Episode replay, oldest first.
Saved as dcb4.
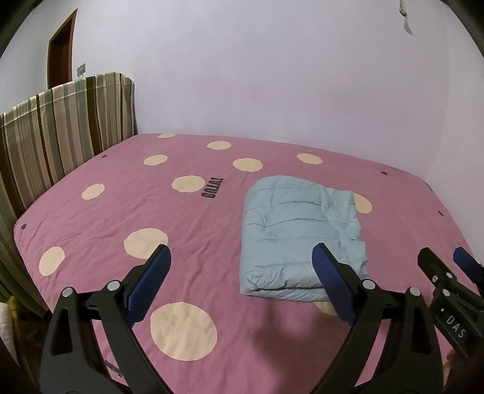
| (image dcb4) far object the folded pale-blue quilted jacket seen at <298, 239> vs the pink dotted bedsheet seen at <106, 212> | the pink dotted bedsheet |
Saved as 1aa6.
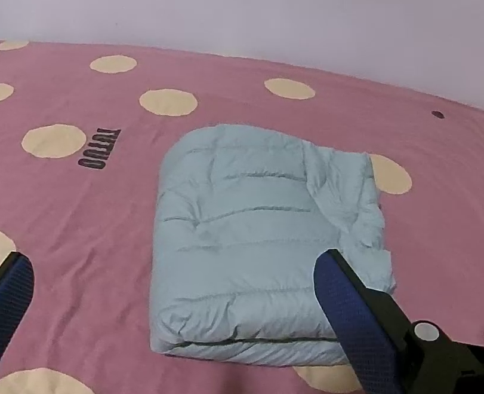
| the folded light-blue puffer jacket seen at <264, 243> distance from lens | 0.32m |
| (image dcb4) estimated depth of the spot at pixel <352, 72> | 0.60m |
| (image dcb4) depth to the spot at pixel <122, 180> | 0.58m |
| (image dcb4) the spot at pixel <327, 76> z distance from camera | 0.65m |
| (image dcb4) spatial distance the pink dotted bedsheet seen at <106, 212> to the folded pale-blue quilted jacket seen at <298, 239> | 0.50m |
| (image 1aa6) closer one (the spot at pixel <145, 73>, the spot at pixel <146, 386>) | the spot at pixel <146, 386> |
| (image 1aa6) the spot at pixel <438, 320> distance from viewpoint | 0.36m |
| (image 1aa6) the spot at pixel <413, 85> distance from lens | 0.89m |
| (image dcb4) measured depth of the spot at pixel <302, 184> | 0.41m |
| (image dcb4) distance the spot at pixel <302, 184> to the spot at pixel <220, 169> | 0.32m |
